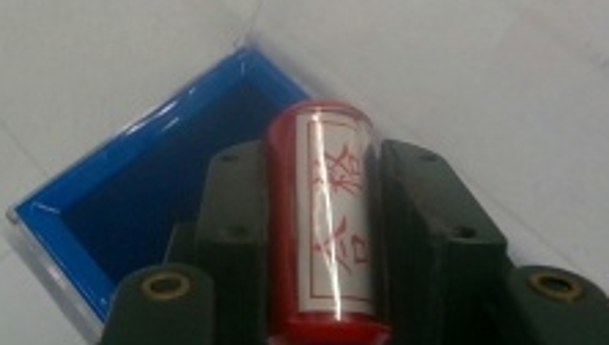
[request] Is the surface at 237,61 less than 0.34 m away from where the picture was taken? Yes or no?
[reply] yes
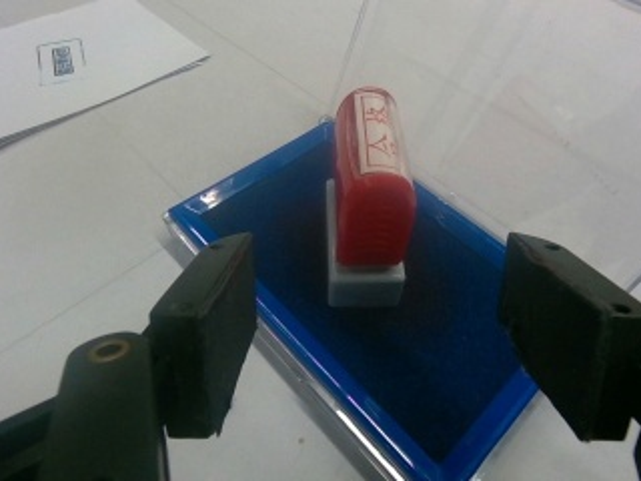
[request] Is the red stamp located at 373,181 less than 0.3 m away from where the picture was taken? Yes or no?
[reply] yes
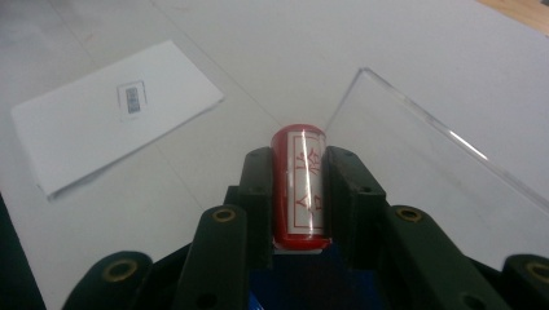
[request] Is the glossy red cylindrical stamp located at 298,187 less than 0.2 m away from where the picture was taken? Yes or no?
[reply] yes
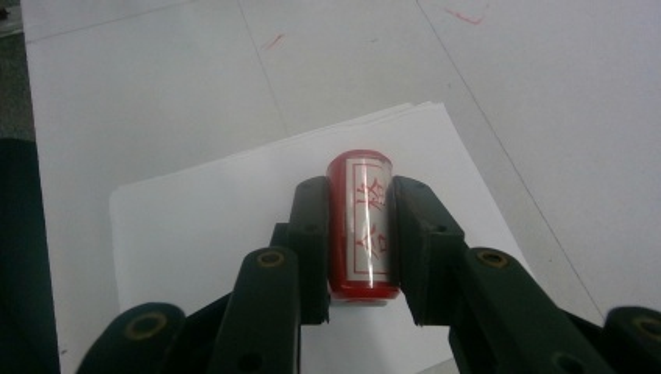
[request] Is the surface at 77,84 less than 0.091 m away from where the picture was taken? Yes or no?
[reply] no
